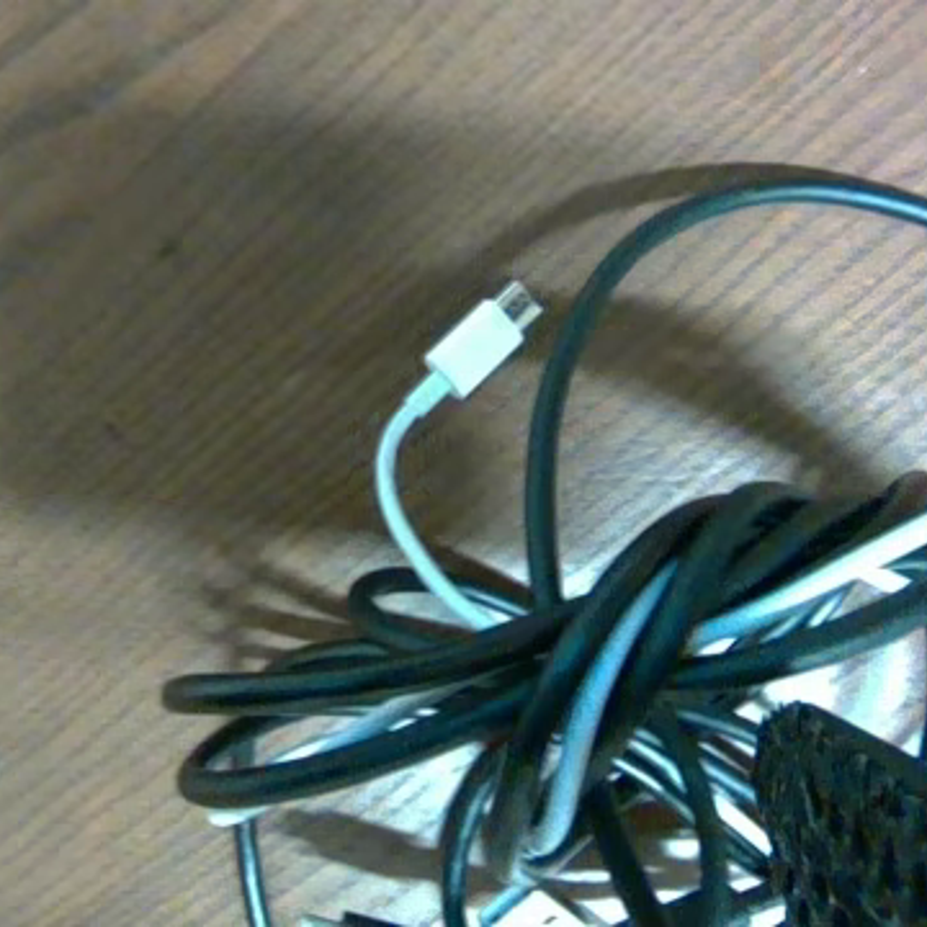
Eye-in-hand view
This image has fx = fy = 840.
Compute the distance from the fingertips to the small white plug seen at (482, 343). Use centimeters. 8.6 cm
